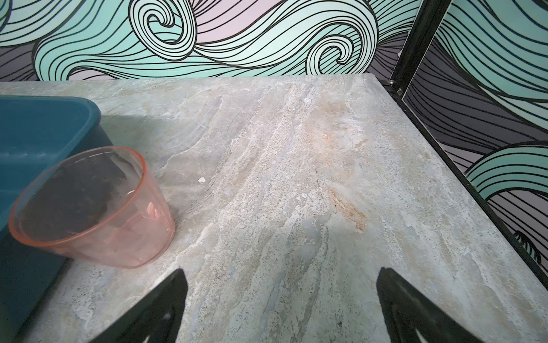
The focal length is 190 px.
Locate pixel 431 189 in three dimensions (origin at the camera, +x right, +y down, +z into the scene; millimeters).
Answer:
(178, 23, 228)

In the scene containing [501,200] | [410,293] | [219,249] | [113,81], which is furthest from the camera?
[113,81]

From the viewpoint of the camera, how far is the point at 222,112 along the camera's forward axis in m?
0.320

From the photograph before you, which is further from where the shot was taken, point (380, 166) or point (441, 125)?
point (441, 125)

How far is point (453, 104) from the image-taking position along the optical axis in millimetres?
323

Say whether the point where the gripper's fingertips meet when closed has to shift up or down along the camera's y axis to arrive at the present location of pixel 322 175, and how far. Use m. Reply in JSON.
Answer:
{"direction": "up", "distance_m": 0.042}

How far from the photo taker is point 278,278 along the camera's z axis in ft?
0.546

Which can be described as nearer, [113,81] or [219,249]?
[219,249]

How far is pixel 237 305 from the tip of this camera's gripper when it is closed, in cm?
8.6

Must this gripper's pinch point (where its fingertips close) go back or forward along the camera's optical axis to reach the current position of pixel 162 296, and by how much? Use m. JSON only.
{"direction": "back", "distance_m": 0.022}

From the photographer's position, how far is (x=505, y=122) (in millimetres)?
253

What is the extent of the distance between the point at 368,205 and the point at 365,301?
89 millimetres

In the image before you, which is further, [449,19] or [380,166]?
[449,19]

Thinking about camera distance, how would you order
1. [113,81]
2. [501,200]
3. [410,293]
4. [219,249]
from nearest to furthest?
[410,293]
[219,249]
[501,200]
[113,81]

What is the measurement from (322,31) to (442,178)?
12.49 inches

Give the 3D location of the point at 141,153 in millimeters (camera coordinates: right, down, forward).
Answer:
(-187, -20, 258)

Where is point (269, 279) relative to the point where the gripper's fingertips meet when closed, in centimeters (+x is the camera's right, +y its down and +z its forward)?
(-0.9, 3.9, 7.2)

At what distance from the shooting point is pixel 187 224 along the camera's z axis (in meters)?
0.196

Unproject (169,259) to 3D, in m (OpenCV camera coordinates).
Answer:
(-0.102, 0.077, 0.174)

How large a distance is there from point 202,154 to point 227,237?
11.9 cm

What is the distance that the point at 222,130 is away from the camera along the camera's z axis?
0.951ft

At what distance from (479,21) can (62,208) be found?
1.728ft

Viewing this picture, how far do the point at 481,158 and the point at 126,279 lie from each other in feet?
1.482

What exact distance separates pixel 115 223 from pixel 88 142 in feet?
0.341

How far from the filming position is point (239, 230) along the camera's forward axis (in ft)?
0.632

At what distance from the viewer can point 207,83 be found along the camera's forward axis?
37.9 cm

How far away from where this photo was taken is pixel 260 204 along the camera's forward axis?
21.2 cm
